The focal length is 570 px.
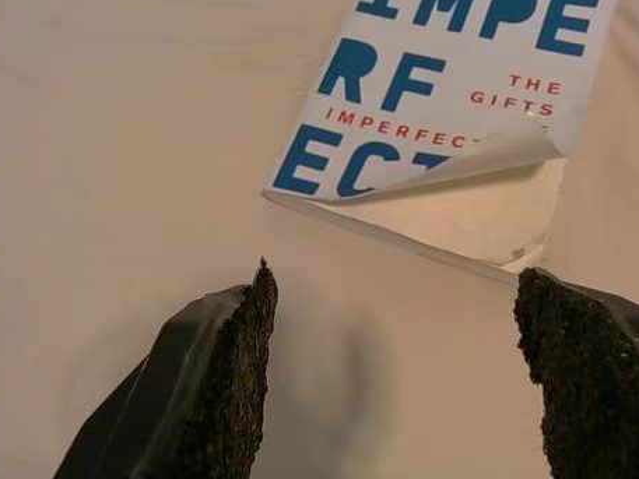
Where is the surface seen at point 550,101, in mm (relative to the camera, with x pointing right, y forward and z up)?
(91, 220, 55)

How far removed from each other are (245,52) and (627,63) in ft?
0.531

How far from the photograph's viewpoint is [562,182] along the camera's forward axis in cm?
21.7

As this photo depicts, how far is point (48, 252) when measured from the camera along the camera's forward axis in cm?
23.0

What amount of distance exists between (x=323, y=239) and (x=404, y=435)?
7.9 centimetres

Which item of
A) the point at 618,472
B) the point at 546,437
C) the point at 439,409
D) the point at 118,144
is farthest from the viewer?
the point at 118,144

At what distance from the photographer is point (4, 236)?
0.234 metres

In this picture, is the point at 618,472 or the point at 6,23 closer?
the point at 618,472

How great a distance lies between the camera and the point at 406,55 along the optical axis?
0.769 ft

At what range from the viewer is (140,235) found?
22.8 centimetres

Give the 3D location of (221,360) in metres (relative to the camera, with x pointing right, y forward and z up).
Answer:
(-0.013, 0.075, -0.016)

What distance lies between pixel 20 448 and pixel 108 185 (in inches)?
4.19

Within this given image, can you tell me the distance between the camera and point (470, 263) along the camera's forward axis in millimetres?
210

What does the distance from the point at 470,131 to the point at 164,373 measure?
0.583ft

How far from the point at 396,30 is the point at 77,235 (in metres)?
0.157

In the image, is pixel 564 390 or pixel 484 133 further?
pixel 484 133

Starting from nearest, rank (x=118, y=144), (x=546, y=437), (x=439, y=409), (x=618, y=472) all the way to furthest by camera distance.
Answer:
1. (x=618, y=472)
2. (x=546, y=437)
3. (x=439, y=409)
4. (x=118, y=144)

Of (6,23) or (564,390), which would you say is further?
(6,23)

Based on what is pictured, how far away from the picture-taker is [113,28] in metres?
0.257

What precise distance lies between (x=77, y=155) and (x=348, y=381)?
146 mm

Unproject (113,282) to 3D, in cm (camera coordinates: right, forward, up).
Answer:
(-8.0, 22.4, -1.7)

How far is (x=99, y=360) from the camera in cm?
21.7

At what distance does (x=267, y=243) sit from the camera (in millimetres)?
223
